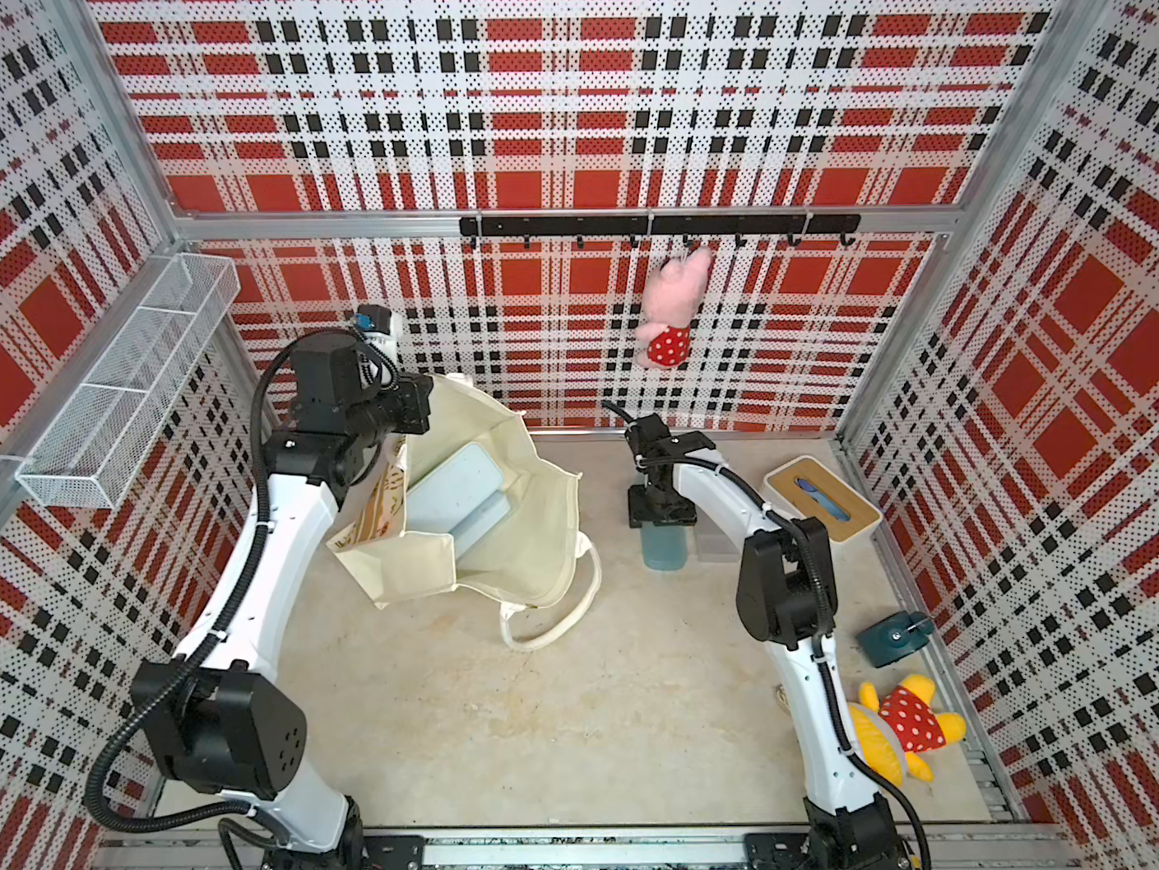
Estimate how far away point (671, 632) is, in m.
0.961
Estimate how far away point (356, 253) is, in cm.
97.3
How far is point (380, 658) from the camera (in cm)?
93.9
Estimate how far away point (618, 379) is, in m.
1.207
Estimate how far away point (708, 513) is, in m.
0.750
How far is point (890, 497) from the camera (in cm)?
114.2
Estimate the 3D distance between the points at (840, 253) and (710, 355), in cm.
26.9
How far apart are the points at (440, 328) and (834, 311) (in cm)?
70.3
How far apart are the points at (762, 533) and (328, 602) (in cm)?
69.6
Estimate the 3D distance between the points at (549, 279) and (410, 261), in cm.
23.3
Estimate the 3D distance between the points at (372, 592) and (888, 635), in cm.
78.1
